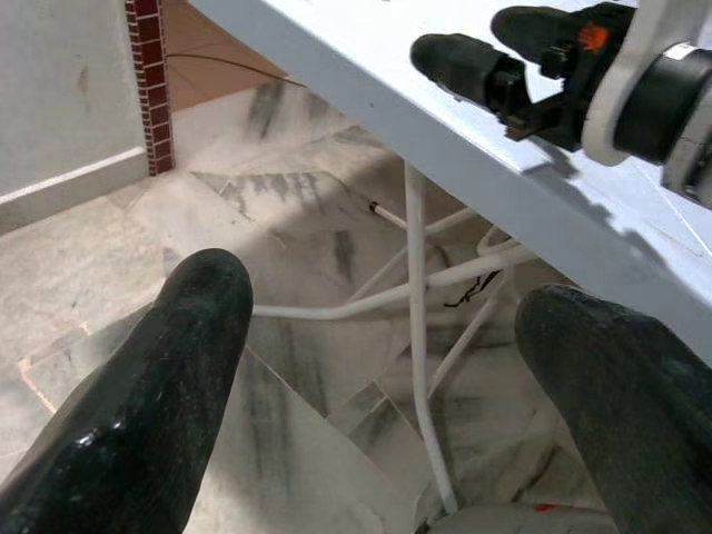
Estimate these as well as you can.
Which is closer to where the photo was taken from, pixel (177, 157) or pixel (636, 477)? pixel (636, 477)
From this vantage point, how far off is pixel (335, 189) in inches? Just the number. 48.5
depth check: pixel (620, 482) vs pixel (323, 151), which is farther pixel (323, 151)
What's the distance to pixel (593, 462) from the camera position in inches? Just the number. 3.0
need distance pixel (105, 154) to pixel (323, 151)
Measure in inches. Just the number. 22.5
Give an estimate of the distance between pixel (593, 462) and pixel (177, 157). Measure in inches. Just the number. 48.4
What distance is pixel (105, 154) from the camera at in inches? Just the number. 38.4
